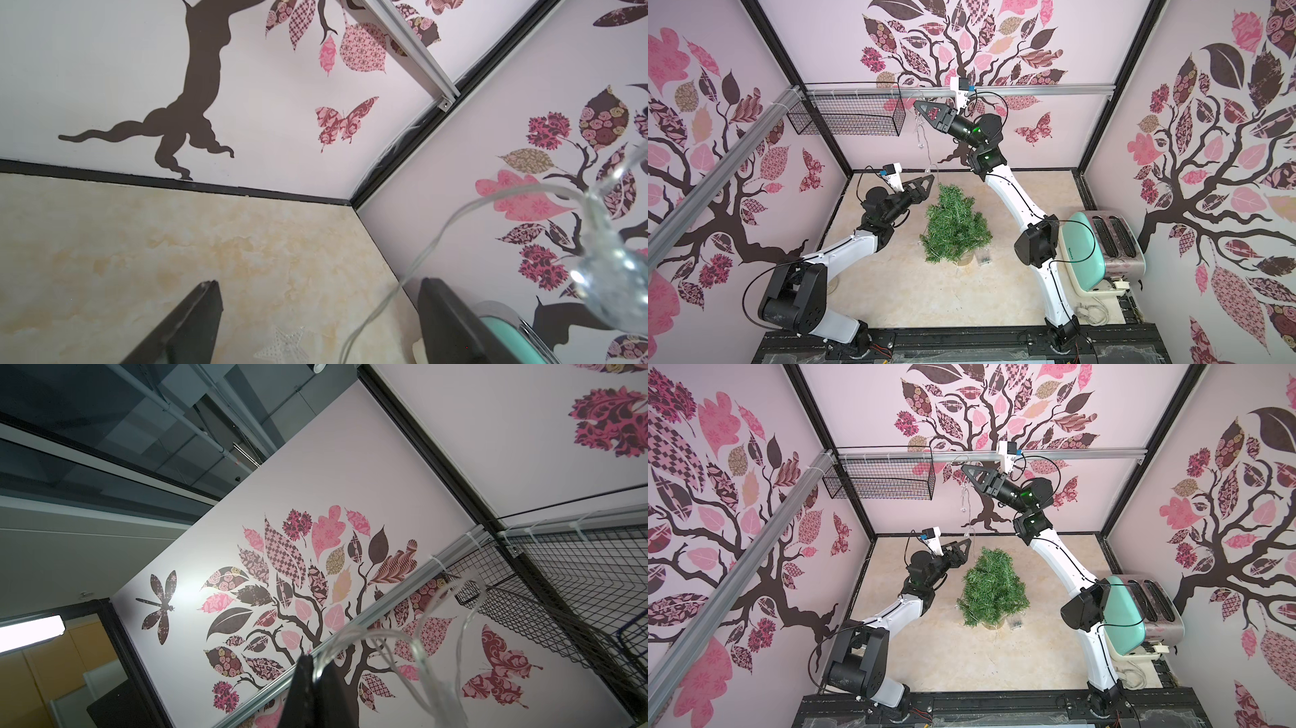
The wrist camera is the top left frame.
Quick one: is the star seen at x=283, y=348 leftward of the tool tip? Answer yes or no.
yes
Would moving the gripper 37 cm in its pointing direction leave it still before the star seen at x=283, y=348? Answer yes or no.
no
